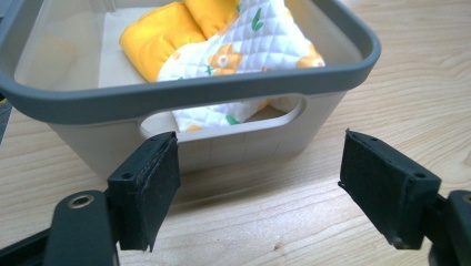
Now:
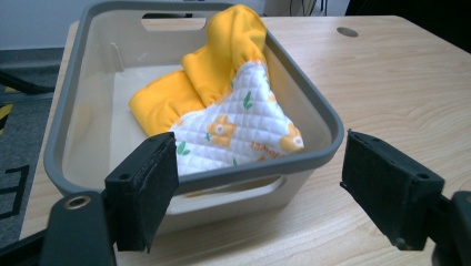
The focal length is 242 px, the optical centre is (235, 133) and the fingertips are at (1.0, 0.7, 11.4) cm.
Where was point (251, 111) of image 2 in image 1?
[261, 32]
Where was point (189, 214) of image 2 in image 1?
[185, 147]
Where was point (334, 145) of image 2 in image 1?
[369, 60]
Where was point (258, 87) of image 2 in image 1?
[270, 1]
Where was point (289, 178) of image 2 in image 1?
[309, 103]
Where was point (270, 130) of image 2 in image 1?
[285, 51]
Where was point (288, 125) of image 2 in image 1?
[307, 46]
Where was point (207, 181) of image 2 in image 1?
[203, 91]
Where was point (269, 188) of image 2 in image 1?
[284, 120]
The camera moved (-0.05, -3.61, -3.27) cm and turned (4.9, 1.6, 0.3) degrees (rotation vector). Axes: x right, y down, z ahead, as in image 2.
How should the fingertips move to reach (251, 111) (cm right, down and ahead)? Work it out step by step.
In image 1: (261, 32)
Lens distortion: small
With the camera's turn undone = (261, 32) rotated by (-4.9, -1.6, -0.3) degrees = (253, 56)
Parallax in y = 56 − 111 = -55 px
Pixels from centre = 56 − 133 = -77 px
Depth = (focal length × move down − pixels from centre × move ahead) ÷ parallax = (242 × (-3.61) − (-77) × (-3.27)) ÷ (-55) = (-873.62 − 251.79) ÷ (-55) = -1125.41 ÷ (-55) = 20.5 cm
Right of the camera = (x − centre x) × depth ÷ focal length = (251 − 235) × 20.5 ÷ 242 = 1.4 cm
Down from the camera = (y − centre y) × depth ÷ focal length = (111 − 133) × 20.5 ÷ 242 = -1.9 cm
From the fingertips = (right, down, depth) − fingertips = (1.4, -1.9, 20.5) − (1.0, 0.7, 11.4) = (0.4, -2.6, 9.1) cm
Between the fingers? no
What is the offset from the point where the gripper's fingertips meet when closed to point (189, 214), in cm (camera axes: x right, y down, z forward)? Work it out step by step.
In image 1: (185, 147)
Lens distortion: small
With the camera's turn undone = (185, 147) rotated by (-4.9, -1.6, -0.3) degrees = (178, 168)
Parallax in y = 168 − 214 = -46 px
Pixels from centre = 168 − 133 = 35 px
Depth = (focal length × move down − pixels from centre × move ahead) ÷ parallax = (242 × (-3.61) − 35 × (-3.27)) ÷ (-46) = (-873.62 − (-114.45)) ÷ (-46) = -759.17 ÷ (-46) = 16.5 cm
Right of the camera = (x − centre x) × depth ÷ focal length = (189 − 235) × 16.5 ÷ 242 = -3.1 cm
Down from the camera = (y − centre y) × depth ÷ focal length = (214 − 133) × 16.5 ÷ 242 = 5.5 cm
From the fingertips = (right, down, depth) − fingertips = (-3.1, 5.5, 16.5) − (1.0, 0.7, 11.4) = (-4.1, 4.8, 5.1) cm
Between the fingers? no
